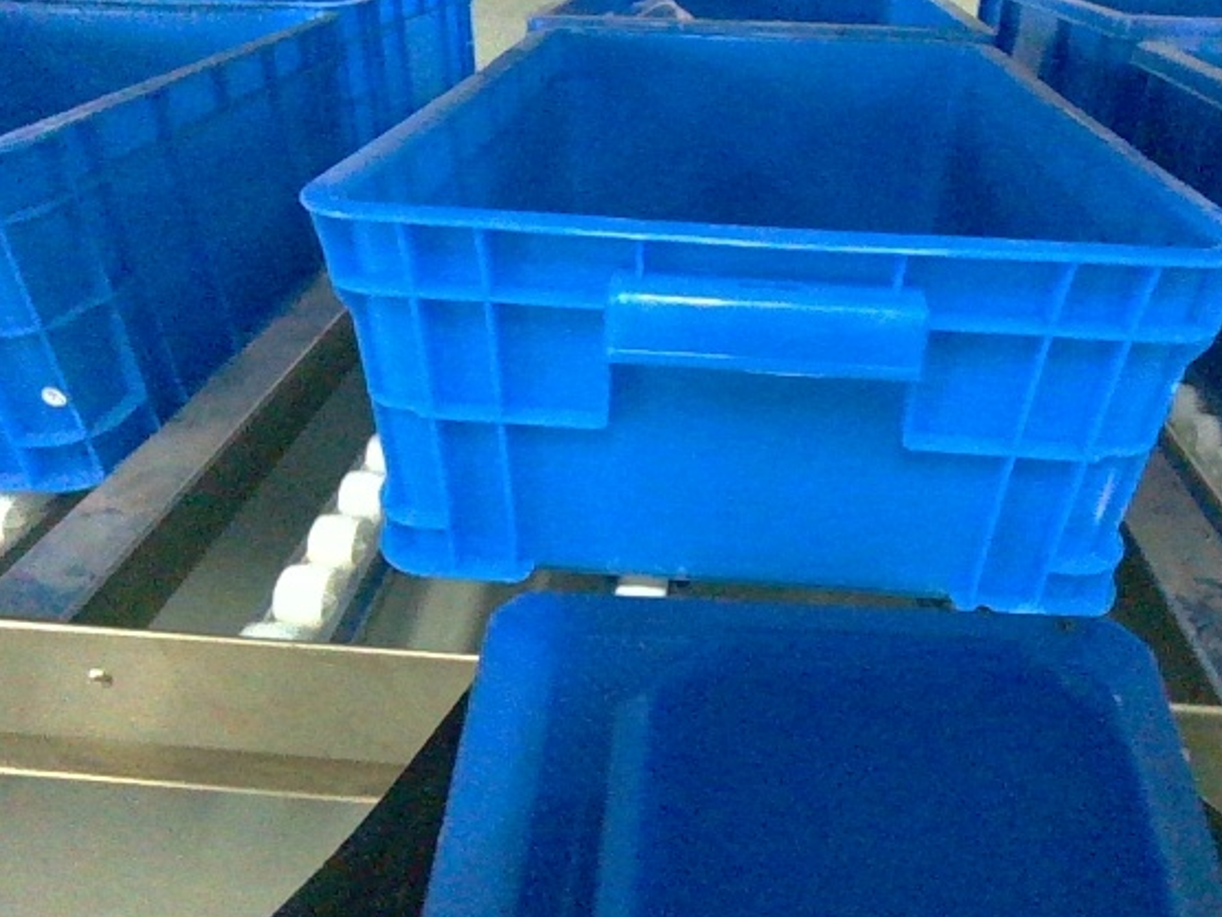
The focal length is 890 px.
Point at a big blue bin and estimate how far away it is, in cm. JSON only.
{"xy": [750, 308], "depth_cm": 27.4}
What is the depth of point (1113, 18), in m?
0.66
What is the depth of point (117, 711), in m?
0.34
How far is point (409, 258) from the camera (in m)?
0.29
